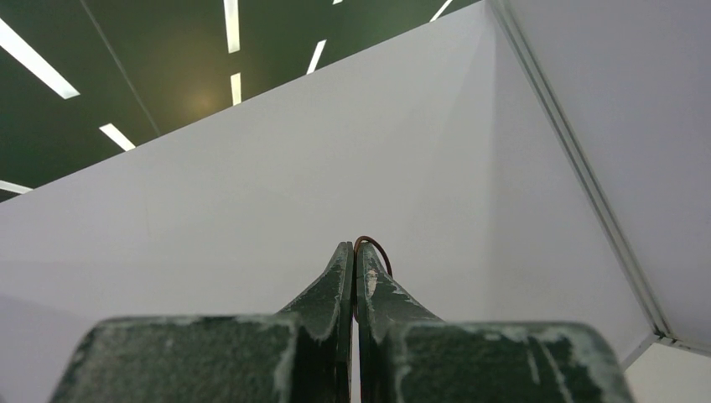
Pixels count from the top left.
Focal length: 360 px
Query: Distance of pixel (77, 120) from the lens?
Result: I'd say 2060 millimeters.
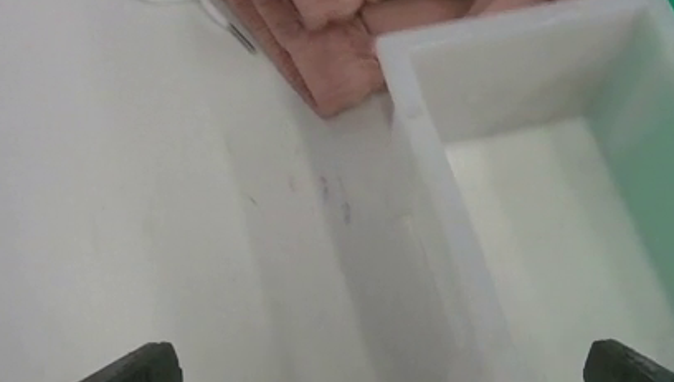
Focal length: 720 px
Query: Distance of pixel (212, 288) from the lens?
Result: I'd say 310 millimeters.
